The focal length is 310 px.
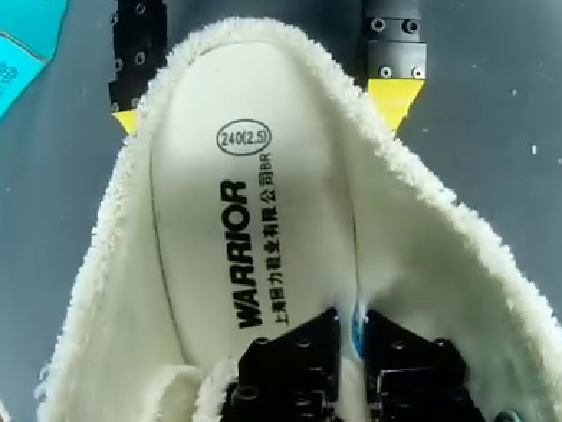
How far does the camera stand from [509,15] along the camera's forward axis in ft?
0.348

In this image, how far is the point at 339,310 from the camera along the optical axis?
103 mm

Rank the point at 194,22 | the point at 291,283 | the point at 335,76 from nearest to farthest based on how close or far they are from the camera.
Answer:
the point at 335,76 → the point at 291,283 → the point at 194,22

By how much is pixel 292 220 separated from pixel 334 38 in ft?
0.287

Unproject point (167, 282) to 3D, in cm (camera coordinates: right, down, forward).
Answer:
(-4.1, 2.5, 10.2)

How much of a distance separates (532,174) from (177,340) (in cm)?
16.7

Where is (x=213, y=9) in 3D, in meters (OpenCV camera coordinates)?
(-0.042, -0.105, 0.134)

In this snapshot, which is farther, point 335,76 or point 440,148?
point 440,148

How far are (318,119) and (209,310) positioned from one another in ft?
0.244

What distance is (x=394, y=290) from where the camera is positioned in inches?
3.46

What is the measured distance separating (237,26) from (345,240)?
0.077 m

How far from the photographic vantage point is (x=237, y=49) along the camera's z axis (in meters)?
0.088

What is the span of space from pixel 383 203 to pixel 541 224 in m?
0.093

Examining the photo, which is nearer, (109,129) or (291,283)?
(291,283)

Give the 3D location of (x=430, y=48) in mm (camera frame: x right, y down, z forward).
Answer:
(66, -77, 114)

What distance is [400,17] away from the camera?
0.080 m

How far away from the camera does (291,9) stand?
12.7 centimetres

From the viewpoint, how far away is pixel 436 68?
4.47 inches

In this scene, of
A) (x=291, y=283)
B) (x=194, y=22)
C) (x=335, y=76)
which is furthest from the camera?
(x=194, y=22)

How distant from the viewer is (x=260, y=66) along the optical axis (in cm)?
8.9

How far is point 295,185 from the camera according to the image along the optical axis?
0.097m

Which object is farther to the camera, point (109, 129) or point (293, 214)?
point (109, 129)

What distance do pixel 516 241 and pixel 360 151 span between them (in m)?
0.089
